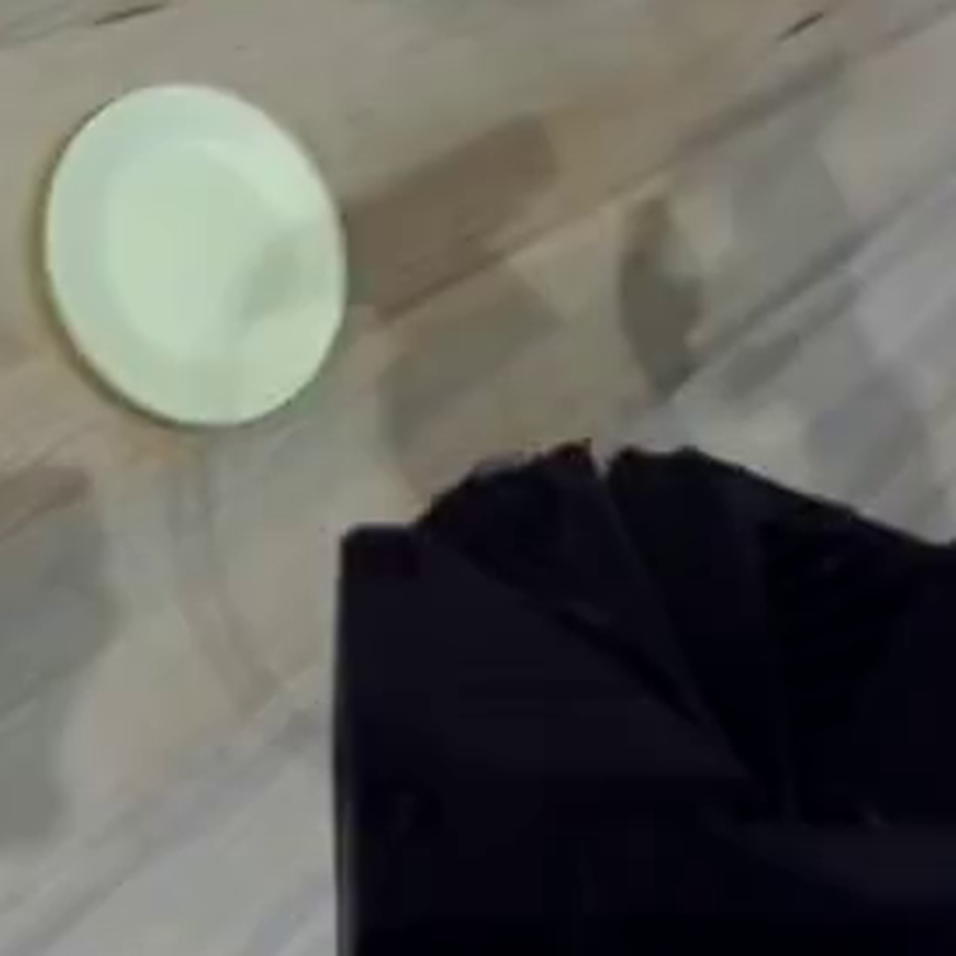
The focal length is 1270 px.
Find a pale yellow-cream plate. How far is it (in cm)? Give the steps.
Pixel: (197, 267)
Edges: (194, 85), (194, 421)
Size in the image = 421 - 85 = 336 px
Actual size ≈ 11.6 cm
Distance from the camera = focal length · actual size / size in the image = 1270 · 11.6 / 336 = 43.8 cm
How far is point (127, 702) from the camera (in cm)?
39.8
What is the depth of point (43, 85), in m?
0.41
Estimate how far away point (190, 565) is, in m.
0.42
